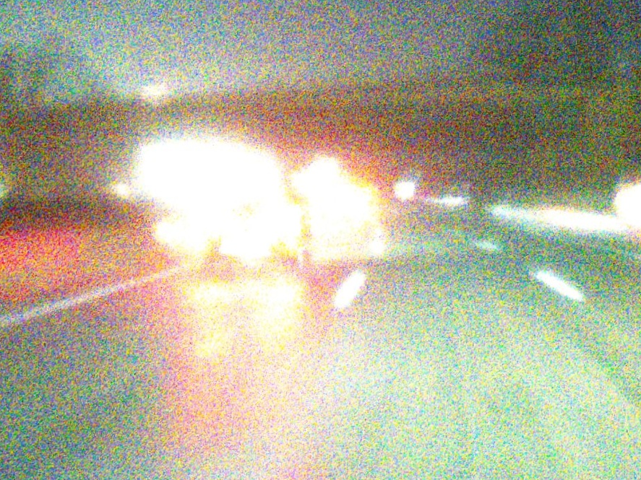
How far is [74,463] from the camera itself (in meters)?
7.17

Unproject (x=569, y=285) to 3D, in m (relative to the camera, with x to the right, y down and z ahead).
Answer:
(4.46, 0.79, 20.71)

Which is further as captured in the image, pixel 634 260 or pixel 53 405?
pixel 634 260

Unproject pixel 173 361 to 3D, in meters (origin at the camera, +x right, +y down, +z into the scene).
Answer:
(-1.38, 1.10, 11.45)

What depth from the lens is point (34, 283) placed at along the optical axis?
64.0 ft

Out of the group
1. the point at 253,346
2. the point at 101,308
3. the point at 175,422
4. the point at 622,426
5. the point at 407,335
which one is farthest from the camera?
the point at 101,308

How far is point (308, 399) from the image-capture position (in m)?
9.22

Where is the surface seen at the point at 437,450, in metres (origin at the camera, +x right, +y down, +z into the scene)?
(0.72, 1.23, 7.21)

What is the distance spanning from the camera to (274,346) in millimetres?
12358

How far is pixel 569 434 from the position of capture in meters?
7.61

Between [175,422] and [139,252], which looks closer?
[175,422]

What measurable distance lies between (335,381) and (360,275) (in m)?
13.3

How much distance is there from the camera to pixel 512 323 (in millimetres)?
14947

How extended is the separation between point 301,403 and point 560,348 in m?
3.93

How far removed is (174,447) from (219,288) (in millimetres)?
13724

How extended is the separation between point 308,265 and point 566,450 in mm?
14293

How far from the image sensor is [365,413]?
8719 millimetres

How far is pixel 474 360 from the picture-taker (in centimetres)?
1122

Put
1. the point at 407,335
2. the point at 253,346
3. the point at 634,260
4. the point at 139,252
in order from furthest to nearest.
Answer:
the point at 634,260 → the point at 139,252 → the point at 407,335 → the point at 253,346

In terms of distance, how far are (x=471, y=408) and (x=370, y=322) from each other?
235 inches

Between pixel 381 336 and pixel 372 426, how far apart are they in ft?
16.7

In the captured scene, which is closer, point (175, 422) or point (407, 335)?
point (175, 422)

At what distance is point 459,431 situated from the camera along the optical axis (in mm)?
7822
